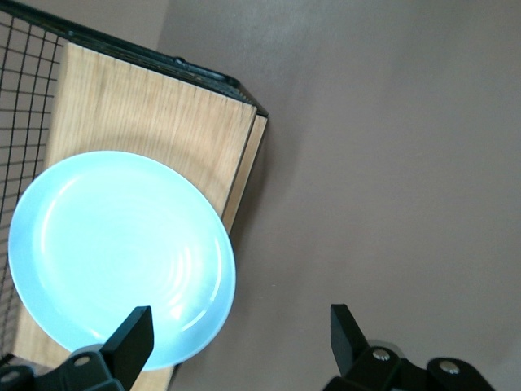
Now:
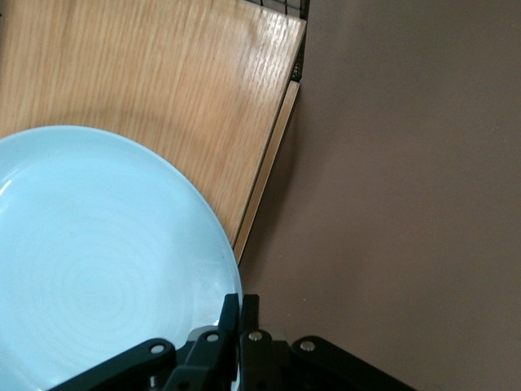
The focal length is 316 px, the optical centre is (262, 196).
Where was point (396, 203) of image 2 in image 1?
[343, 211]
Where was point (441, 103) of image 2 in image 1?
[377, 135]
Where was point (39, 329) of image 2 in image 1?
[79, 305]
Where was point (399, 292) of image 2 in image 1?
[346, 279]
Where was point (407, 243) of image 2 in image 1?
[352, 242]
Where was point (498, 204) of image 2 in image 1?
[421, 213]
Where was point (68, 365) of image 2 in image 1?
[99, 329]
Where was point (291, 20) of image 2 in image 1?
[245, 107]
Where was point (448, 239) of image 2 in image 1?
[383, 239]
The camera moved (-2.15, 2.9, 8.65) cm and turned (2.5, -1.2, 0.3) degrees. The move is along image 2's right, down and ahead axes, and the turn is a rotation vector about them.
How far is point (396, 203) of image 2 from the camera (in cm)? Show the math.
Match in image 1: (343, 211)
Lens distortion: small
Corrected for the turn = (343, 211) rotated by (-2.5, 1.2, -0.3) degrees = (350, 225)
Disparity in x = 350 - 396 = -46 px
Pixels from centre = 350 - 262 = 88 px
Depth = (focal length * move right - pixels from centre * move ahead) / disparity = (316 * (-2.15) - 88 * 8.65) / (-46) = (-679.4 - 761.2) / (-46) = -1440.6 / (-46) = 31.3 cm
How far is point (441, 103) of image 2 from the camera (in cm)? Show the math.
Match in image 1: (377, 135)
Lens distortion: small
Corrected for the turn = (377, 135) rotated by (-2.5, 1.2, -0.3) degrees = (383, 148)
Disparity in x = 383 - 441 = -58 px
Pixels from centre = 383 - 262 = 121 px
Depth = (focal length * move right - pixels from centre * move ahead) / disparity = (316 * (-2.15) - 121 * 8.65) / (-58) = (-679.4 - 1046.65) / (-58) = -1726.05 / (-58) = 29.8 cm
